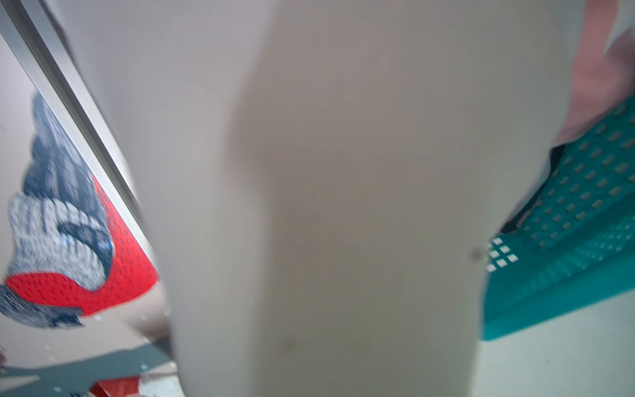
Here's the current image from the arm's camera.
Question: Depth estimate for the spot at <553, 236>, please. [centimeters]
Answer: 21.7 cm

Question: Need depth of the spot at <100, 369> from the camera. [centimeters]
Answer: 40.2 cm

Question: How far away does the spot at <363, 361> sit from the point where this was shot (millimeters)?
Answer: 66 mm

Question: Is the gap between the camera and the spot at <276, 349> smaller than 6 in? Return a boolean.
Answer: true

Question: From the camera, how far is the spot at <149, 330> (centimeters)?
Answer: 38.9 cm

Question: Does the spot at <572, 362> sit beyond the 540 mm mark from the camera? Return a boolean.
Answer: false

